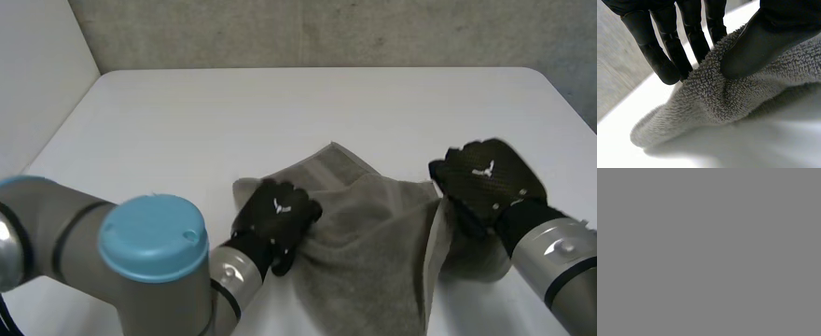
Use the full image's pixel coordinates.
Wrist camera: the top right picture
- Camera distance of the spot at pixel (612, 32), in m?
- 0.574 meters.
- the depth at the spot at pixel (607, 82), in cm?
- It's 56.8 centimeters away.
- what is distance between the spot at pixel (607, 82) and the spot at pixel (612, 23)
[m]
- The distance is about 0.245 meters.
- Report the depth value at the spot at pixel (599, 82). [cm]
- Approximately 55.2 centimeters.
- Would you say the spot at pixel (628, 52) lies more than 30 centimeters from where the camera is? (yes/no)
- Yes.
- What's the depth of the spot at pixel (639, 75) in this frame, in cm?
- Its depth is about 64.8 centimeters.
